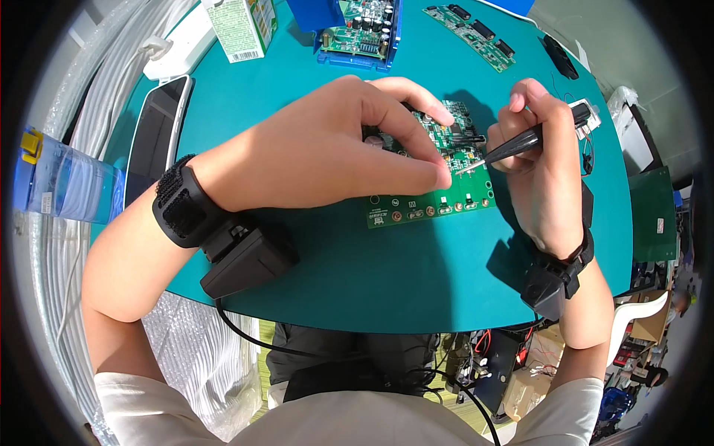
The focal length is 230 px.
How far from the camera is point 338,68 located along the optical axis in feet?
0.609

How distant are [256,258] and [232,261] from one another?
0.017m

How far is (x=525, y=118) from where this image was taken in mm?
115

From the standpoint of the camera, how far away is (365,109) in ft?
0.360

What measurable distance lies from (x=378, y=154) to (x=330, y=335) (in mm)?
427

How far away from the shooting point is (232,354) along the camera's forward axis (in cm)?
60.2

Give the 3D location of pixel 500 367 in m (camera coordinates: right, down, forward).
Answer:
(0.563, 0.598, 0.661)

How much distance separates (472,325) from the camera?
0.565ft

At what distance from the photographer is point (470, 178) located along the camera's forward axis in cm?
16.6

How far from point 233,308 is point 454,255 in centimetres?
18.4

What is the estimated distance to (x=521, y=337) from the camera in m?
0.608

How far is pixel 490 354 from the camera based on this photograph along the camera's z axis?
2.470ft

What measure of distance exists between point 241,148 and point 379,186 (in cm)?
6.7

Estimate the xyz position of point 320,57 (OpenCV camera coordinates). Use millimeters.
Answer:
(-40, -158, 177)

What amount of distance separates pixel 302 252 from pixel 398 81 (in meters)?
0.139

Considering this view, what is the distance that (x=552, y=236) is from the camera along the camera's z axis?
128 millimetres

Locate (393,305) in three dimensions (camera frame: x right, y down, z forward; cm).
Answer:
(2.4, 6.5, 16.6)
